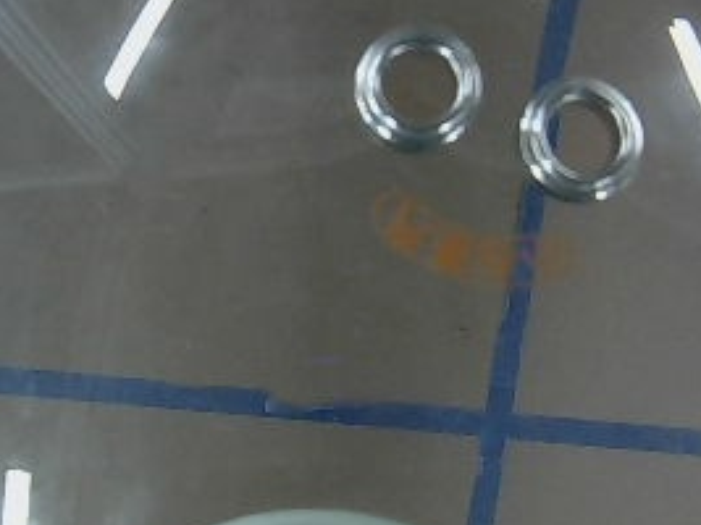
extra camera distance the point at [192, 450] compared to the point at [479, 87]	14.3 cm.
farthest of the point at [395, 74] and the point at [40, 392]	The point at [40, 392].
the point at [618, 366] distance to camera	44.7 cm.
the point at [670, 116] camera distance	24.2 cm.
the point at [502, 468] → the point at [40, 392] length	18.7 cm.
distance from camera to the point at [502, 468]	45.1 cm.
